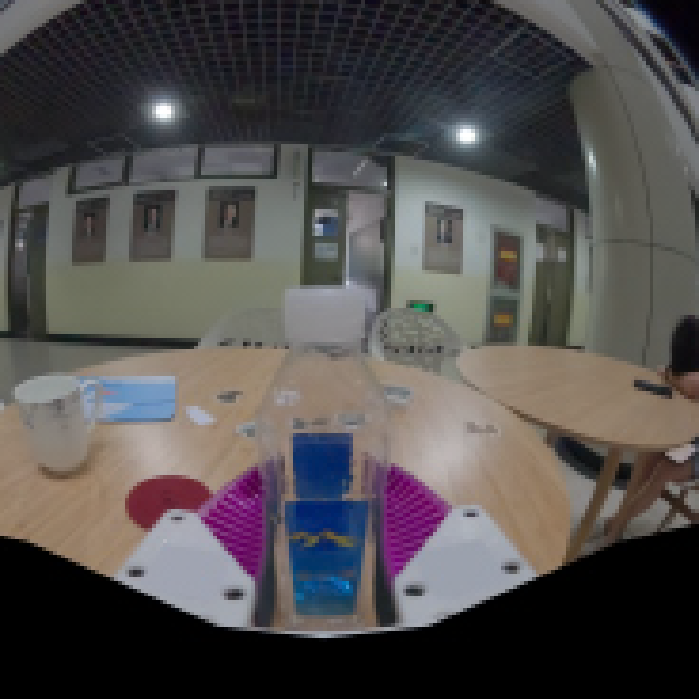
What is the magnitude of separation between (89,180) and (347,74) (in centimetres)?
374.4

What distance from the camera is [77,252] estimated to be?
325.2 cm

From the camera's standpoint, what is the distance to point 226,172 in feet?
11.432

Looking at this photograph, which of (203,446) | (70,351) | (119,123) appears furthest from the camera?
(70,351)

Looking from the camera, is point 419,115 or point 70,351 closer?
point 419,115

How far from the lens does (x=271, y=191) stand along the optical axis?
367.1 cm

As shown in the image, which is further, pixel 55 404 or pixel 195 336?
pixel 195 336

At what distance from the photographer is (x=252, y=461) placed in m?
0.363

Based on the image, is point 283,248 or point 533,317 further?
point 533,317

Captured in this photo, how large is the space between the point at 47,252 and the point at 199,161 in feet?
8.827

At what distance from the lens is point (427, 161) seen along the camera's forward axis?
3.985m

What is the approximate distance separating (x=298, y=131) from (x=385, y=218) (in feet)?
5.343

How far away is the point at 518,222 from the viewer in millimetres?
4478

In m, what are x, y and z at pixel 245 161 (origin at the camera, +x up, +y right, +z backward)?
(2.323, -1.255, -3.491)

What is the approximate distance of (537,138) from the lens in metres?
2.558

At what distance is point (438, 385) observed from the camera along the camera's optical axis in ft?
2.299

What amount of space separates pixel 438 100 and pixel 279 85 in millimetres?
1382

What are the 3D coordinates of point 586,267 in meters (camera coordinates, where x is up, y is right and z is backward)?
(1.451, 4.496, -4.878)

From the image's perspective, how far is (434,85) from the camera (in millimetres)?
1961

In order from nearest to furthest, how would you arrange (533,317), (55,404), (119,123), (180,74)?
(55,404), (180,74), (119,123), (533,317)

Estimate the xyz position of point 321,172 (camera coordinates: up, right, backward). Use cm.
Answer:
(224.3, -33.0, -380.4)

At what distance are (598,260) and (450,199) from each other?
2.901m

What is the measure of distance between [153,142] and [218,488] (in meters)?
4.212
